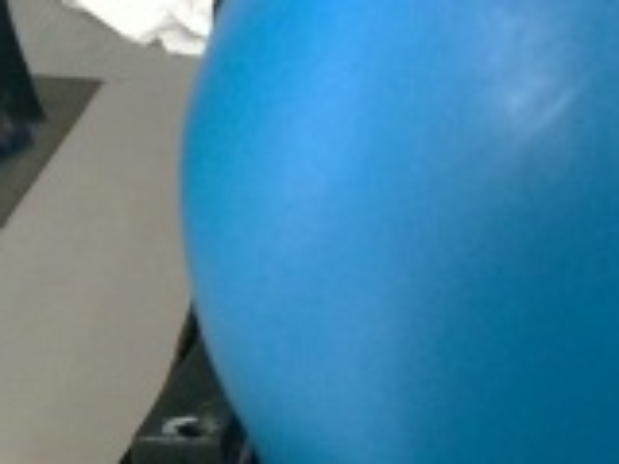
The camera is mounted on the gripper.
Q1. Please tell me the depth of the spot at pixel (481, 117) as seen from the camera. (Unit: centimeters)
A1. Around 4.5cm.

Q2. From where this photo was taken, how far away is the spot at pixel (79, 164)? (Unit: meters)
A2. Around 1.599m.

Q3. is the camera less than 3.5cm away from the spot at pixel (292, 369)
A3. No.

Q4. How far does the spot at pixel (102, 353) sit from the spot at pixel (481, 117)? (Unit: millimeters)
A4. Around 1266mm.

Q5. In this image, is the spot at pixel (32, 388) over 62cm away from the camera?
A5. Yes.

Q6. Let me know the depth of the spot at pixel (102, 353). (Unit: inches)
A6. Around 49.6in.

